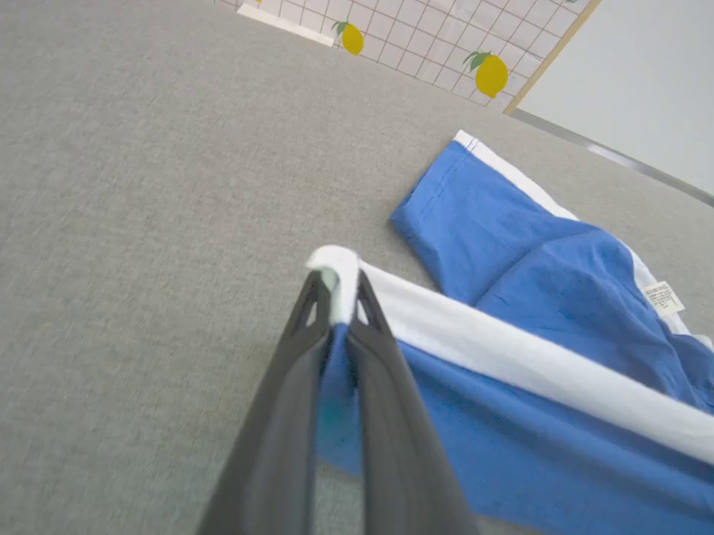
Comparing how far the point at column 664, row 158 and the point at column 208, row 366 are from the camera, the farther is the point at column 664, row 158.
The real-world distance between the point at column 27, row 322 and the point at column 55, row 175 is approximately 9 centimeters.
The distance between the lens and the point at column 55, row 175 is 19 centimeters.
